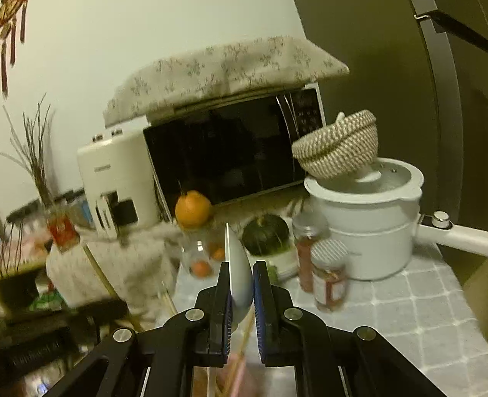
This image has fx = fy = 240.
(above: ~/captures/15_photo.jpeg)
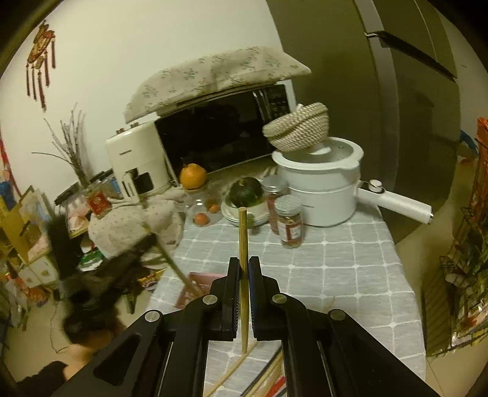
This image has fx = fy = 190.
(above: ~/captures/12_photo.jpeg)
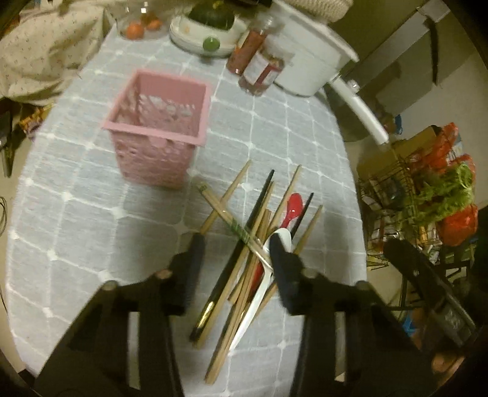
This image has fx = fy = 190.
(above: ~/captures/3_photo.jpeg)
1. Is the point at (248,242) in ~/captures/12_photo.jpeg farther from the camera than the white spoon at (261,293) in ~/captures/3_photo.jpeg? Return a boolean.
true
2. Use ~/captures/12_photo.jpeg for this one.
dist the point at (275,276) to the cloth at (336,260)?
13.9 centimetres
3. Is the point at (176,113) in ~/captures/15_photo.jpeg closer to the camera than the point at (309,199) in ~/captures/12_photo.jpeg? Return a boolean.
false
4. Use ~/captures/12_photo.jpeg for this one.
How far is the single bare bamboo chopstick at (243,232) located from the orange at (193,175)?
42.3 centimetres
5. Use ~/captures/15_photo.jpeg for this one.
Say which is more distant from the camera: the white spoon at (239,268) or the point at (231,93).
the point at (231,93)
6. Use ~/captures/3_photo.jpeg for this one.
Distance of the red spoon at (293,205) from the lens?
26.6 centimetres
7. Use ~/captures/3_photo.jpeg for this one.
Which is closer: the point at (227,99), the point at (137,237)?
the point at (137,237)
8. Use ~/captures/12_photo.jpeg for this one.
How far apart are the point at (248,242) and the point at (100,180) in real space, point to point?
73.8 centimetres
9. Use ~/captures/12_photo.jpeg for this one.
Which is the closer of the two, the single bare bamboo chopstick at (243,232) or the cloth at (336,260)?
the single bare bamboo chopstick
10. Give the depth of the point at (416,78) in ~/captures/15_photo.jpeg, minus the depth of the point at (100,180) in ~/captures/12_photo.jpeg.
-28.2 centimetres
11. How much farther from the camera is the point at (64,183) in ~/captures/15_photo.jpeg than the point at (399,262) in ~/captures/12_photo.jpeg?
47.5 centimetres
